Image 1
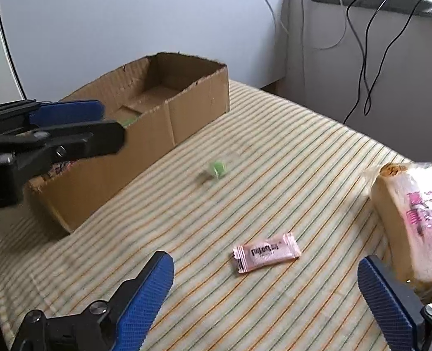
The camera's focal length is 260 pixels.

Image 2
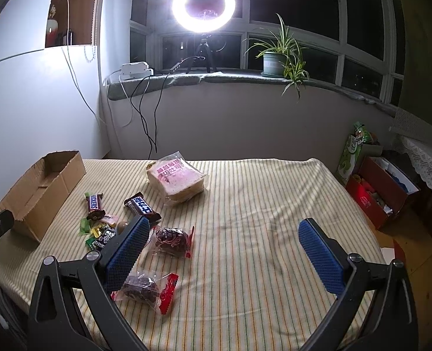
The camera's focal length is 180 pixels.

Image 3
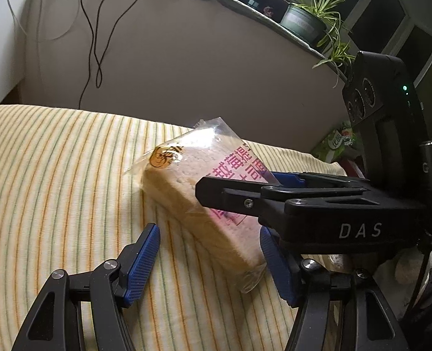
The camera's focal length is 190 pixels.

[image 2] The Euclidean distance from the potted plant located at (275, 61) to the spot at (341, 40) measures 113 cm.
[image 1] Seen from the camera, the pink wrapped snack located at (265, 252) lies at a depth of 18 cm.
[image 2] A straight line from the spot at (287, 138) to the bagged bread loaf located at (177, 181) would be 58 cm long.
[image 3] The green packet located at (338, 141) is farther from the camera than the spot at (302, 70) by 23 cm.
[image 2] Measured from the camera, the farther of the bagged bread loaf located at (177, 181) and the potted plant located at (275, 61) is the potted plant.
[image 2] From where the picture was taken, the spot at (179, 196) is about 31 cm away.
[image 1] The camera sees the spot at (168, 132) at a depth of 26 cm.
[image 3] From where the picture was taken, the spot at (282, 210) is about 7 cm away.
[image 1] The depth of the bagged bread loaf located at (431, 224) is 13 cm.
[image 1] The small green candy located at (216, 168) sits 24 cm from the camera.
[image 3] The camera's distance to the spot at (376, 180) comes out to 10 cm.
